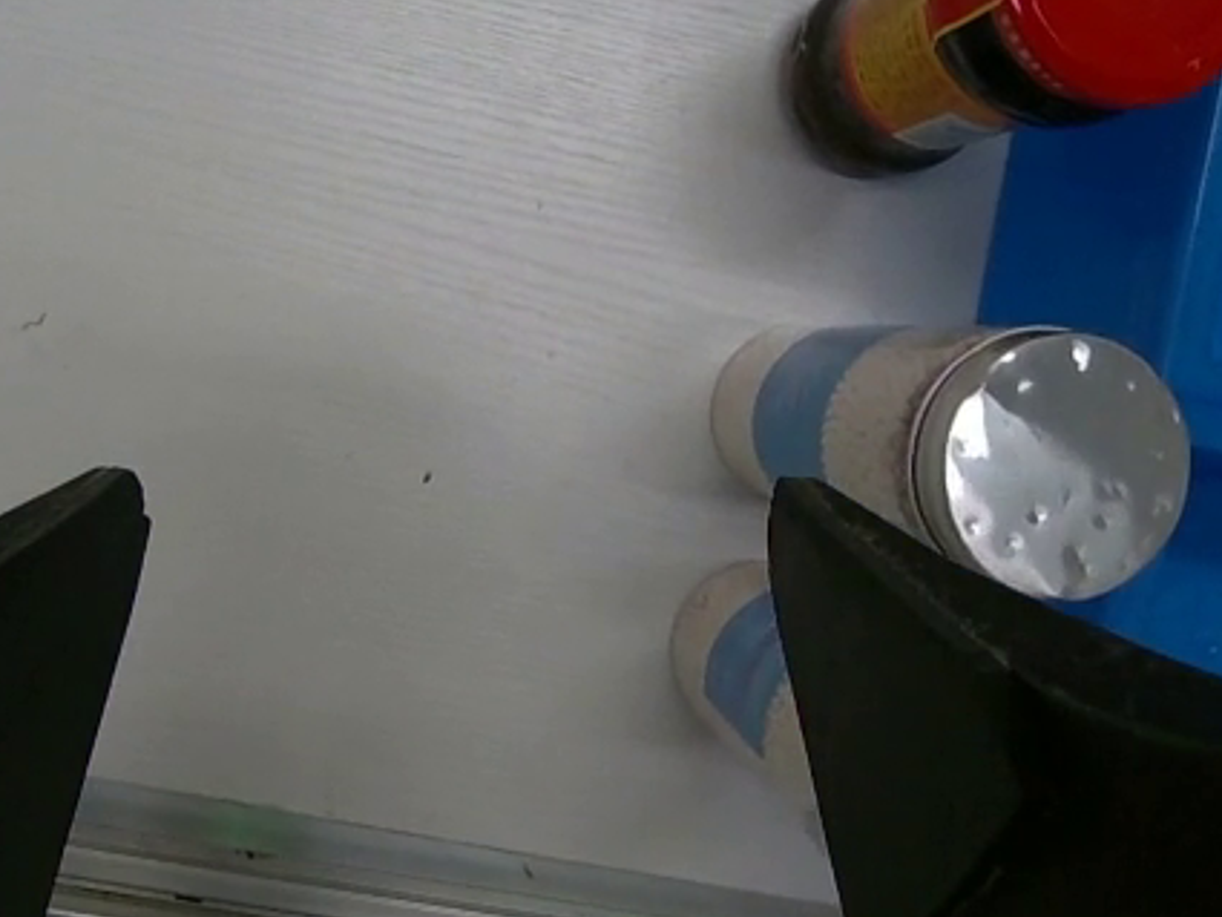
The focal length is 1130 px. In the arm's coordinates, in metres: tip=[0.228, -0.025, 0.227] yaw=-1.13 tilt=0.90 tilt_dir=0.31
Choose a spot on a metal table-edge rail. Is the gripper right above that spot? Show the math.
Metal table-edge rail: pixel (286, 901)
Where the gripper would land: (375, 426)
Offset right in the image ≈ -0.030 m
Offset up in the image ≈ -0.159 m
Image right, in the arm's axes = (cos(yaw), sin(yaw)) = (cos(-1.13), sin(-1.13)) = (0.427, -0.904)
Image up, in the arm's axes = (-sin(yaw), cos(yaw)) = (0.904, 0.427)
Move = offset right · image right + offset up · image up = -0.030 · (0.427, -0.904) + (-0.159) · (0.904, 0.427) = (-0.157, -0.041) m
Goal = tip + move = (0.228, -0.025) + (-0.157, -0.041) = (0.071, -0.066) m
Length of the move = √((-0.157)² + (-0.041)²) = 0.162 m
Lined up (within 0.02 m)? 0.162 ≥ 0.02, so no
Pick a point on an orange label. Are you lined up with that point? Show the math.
Orange label: pixel (904, 10)
Where the gripper would land: (375, 426)
Offset right in the image ≈ 0.130 m
Offset up in the image ≈ 0.110 m
Image right, in the arm's axes = (cos(yaw), sin(yaw)) = (cos(-1.13), sin(-1.13)) = (0.427, -0.904)
Image up, in the arm's axes = (-sin(yaw), cos(yaw)) = (0.904, 0.427)
Move = offset right · image right + offset up · image up = 0.130 · (0.427, -0.904) + 0.110 · (0.904, 0.427) = (0.155, -0.071) m
Goal = tip + move = (0.228, -0.025) + (0.155, -0.071) = (0.383, -0.096) m
Length of the move = √(0.155² + (-0.071)²) = 0.170 m
Lined up (within 0.02 m)? 0.170 ≥ 0.02, so no
